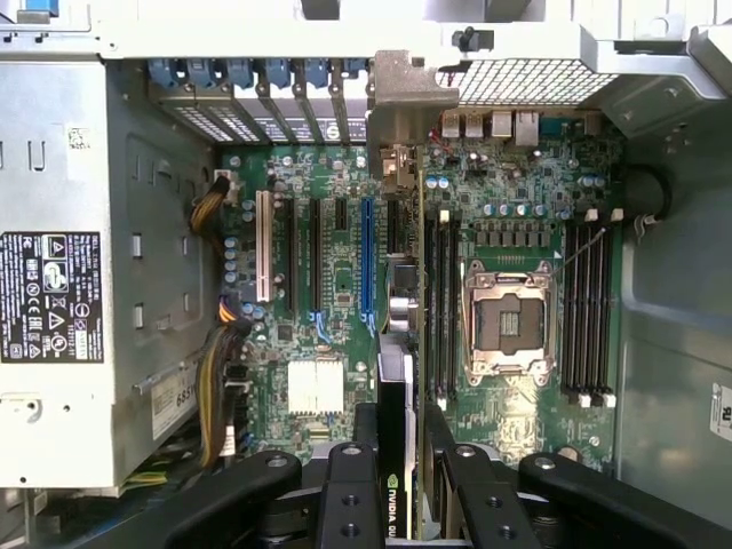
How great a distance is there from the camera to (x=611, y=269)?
0.363m

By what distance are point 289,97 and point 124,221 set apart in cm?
11.1

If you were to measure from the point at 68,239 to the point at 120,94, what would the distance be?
7.6 cm

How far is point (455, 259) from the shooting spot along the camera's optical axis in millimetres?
356

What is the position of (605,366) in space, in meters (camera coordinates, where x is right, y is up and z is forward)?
(0.194, -0.071, 0.364)

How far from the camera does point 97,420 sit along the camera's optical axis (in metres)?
0.224

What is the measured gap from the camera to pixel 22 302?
21.8 cm

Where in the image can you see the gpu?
(396, 343)

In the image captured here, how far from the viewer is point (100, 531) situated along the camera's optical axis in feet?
0.936

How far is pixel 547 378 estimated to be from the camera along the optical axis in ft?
1.203

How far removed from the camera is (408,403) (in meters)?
0.144

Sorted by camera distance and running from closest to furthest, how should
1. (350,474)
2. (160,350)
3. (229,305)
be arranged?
(350,474), (160,350), (229,305)

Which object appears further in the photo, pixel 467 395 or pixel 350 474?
pixel 467 395

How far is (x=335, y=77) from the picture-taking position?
24.0 cm

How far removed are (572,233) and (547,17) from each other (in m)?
0.180

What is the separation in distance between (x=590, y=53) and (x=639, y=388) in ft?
0.824

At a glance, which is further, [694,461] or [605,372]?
[605,372]

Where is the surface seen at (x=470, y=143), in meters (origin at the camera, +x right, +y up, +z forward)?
(0.081, 0.105, 0.349)
